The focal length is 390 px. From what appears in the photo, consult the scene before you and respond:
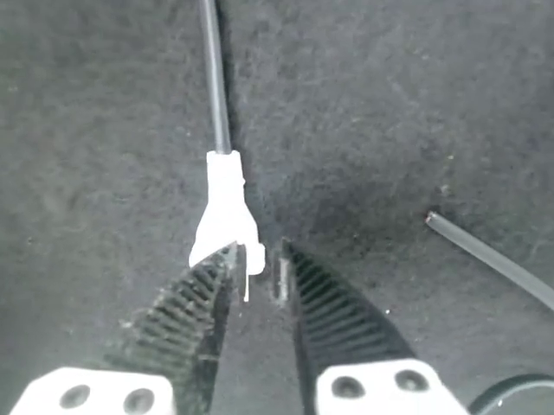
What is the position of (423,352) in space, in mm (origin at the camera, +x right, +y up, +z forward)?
(54, -56, 153)

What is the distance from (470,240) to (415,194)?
0.023 metres

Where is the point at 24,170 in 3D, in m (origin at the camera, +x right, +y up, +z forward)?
(-0.080, 0.011, 0.119)

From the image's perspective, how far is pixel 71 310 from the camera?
0.150 metres

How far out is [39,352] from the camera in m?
0.165

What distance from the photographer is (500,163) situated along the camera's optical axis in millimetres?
111

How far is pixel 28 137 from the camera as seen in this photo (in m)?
0.114

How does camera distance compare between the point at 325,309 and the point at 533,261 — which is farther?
the point at 533,261

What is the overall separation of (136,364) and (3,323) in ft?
0.374

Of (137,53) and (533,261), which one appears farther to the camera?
(533,261)

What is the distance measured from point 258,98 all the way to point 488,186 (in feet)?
0.233

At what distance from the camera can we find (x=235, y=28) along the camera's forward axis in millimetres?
96

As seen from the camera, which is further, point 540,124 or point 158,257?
point 158,257

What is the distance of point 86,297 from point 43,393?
81mm

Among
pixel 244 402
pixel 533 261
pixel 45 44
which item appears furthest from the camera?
pixel 244 402

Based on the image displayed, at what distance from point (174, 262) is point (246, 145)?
0.052 meters

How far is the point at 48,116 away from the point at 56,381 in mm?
73

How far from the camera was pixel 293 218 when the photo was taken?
0.123 metres

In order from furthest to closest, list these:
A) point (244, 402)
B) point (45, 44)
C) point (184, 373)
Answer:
point (244, 402), point (45, 44), point (184, 373)

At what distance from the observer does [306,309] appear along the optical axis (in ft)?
0.319

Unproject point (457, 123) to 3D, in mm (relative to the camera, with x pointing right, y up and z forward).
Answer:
(46, 23, 105)

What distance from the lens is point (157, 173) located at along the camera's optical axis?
118mm

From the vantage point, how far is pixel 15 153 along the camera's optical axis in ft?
0.382
